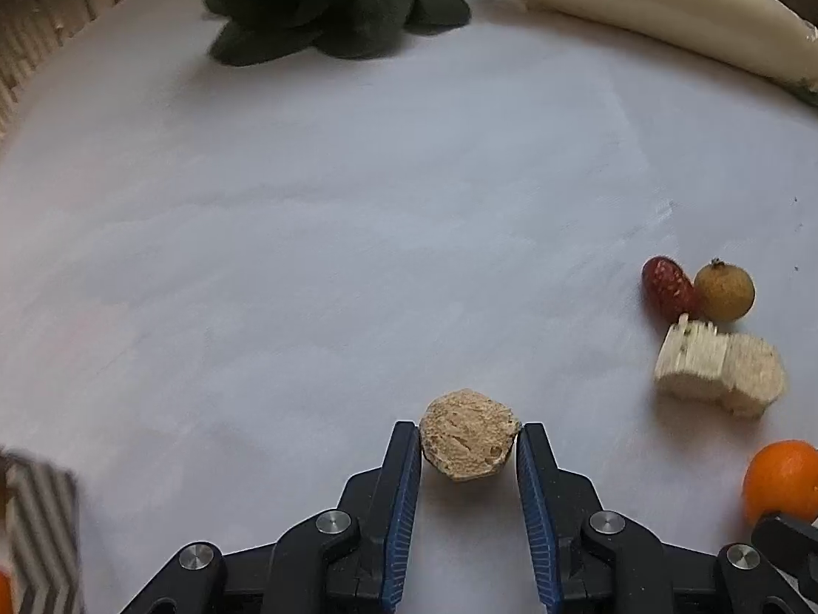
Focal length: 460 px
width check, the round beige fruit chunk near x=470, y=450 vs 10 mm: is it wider yep
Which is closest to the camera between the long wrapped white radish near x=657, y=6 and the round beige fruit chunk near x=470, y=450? the round beige fruit chunk
